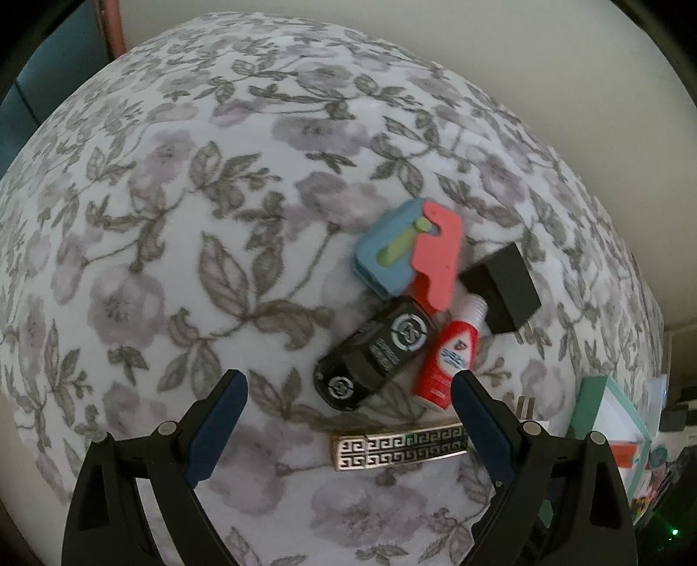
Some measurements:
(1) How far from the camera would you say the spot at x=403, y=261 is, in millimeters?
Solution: 145 mm.
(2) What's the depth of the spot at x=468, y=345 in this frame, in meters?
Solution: 0.136 m.
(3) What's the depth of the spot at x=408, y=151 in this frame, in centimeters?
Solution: 18.3 cm.
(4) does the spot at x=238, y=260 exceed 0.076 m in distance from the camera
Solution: Yes.
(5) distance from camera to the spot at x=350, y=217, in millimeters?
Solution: 164 mm.
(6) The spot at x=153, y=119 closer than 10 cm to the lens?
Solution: No.
